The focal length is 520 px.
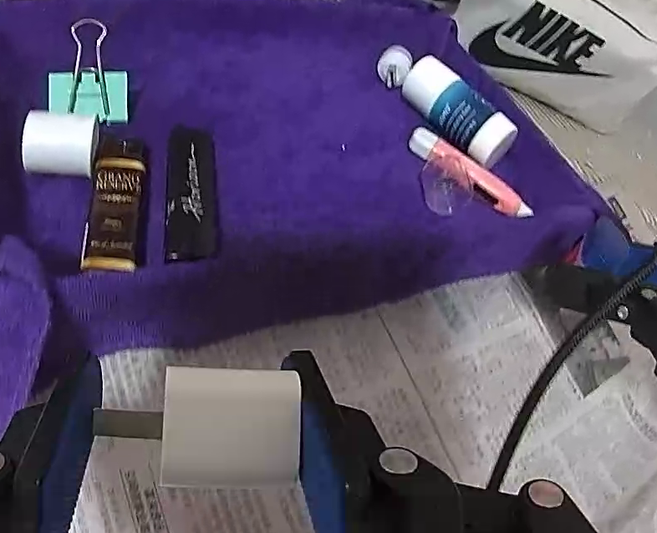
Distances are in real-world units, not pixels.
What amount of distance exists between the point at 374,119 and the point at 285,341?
16.8cm

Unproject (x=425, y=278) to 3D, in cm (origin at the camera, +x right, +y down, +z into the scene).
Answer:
(4.5, 0.6, 23.2)

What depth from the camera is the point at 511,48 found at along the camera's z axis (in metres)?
0.381

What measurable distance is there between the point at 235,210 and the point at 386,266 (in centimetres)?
7.4

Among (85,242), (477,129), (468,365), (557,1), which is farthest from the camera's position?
(557,1)

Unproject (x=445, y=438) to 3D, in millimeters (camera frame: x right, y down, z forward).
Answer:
(52, 71, 204)

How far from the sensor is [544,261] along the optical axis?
0.286 m

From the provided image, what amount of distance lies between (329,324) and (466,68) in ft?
0.777

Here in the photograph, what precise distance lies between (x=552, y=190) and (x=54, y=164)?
0.281 meters

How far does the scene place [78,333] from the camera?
15.4 cm

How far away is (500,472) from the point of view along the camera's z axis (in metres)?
0.202

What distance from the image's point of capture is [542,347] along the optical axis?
10.01 inches

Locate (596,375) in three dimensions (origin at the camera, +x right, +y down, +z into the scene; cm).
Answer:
(15.4, 6.1, 25.7)

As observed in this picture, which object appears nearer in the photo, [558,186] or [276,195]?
[276,195]

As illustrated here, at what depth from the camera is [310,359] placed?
118 mm

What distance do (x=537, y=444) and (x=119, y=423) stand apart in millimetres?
190

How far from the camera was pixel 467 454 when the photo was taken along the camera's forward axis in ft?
0.667

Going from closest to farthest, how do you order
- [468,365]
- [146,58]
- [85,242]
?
[85,242]
[468,365]
[146,58]

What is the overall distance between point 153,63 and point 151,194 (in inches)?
4.25

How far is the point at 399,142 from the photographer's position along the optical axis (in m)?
0.305

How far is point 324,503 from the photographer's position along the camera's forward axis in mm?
83

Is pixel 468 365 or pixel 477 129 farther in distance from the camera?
pixel 477 129
